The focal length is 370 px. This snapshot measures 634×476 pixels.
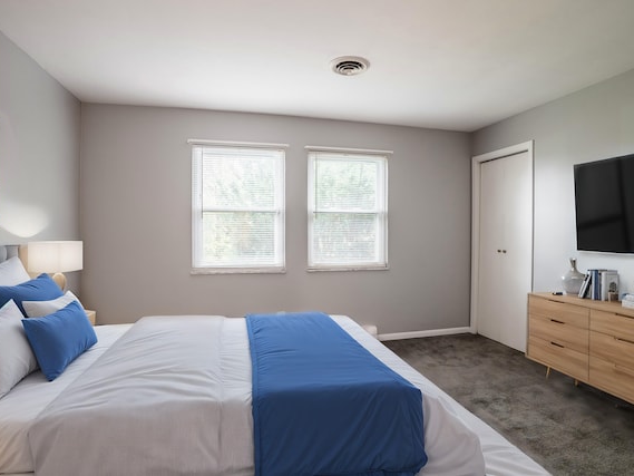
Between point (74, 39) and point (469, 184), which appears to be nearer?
point (74, 39)

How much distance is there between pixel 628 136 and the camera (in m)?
2.98

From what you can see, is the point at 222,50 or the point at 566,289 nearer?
the point at 222,50

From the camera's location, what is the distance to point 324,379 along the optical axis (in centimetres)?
164

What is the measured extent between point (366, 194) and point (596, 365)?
8.79 ft

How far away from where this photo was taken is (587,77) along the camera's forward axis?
3124mm

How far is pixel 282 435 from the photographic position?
1.43m

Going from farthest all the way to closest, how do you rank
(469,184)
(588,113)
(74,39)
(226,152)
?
(469,184) > (226,152) > (588,113) > (74,39)

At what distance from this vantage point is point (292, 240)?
4181mm

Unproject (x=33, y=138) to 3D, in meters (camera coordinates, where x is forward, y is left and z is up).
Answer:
(2.87, 2.22, 0.78)

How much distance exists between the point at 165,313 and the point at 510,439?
326 cm

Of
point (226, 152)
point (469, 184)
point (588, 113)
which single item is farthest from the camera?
point (469, 184)

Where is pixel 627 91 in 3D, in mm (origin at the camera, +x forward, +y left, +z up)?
(2993, -2501, 1175)

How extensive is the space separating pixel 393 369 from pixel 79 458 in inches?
55.2

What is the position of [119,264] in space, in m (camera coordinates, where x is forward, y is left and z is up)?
(3.79, 2.04, -0.28)

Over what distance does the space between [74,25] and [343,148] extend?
107 inches

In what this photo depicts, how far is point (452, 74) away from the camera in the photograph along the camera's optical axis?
3061 millimetres

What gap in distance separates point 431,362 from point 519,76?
2723 millimetres

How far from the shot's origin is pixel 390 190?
4478mm

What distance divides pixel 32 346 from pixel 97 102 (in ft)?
9.33

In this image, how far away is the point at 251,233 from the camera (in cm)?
411

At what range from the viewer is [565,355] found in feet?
9.79

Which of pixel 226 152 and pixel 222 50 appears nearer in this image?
pixel 222 50
